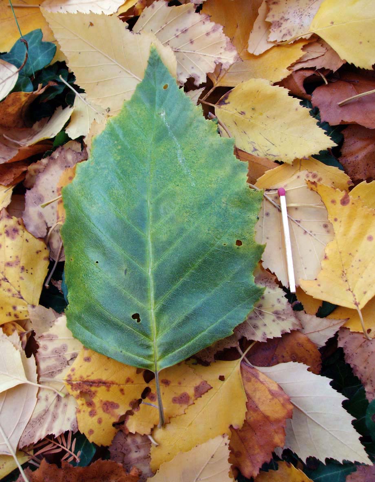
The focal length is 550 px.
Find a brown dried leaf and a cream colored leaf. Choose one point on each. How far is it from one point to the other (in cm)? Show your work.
Brown dried leaf: at (259, 423), depth ≈ 22.4 cm
Cream colored leaf: at (105, 56), depth ≈ 24.3 cm
Difference in the image plane ≈ 16.7 cm
Depth difference = 24.3 - 22.4 = 1.9 cm
Distance = √(difference in the image plane² + depth difference²) = √(16.7² + 1.9²) = 16.8 cm
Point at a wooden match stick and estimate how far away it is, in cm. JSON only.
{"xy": [287, 239], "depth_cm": 24.5}
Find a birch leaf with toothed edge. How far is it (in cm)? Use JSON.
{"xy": [159, 233], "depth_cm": 20.8}
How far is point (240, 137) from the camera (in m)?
0.252
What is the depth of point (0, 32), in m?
0.264
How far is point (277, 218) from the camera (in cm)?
25.0
